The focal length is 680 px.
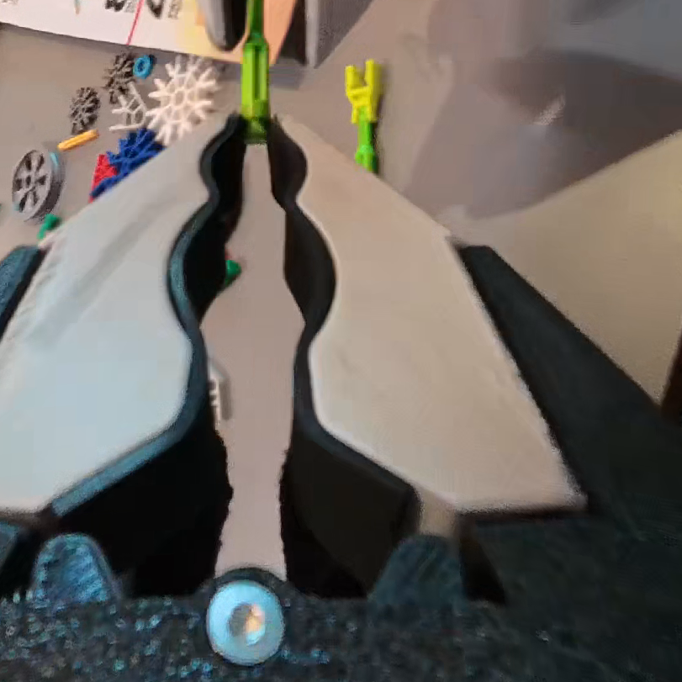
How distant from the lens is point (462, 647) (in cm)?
5.8

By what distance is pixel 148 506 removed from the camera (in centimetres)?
7.3

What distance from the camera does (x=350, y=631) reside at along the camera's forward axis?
57 mm

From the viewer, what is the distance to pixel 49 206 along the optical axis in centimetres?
29.3
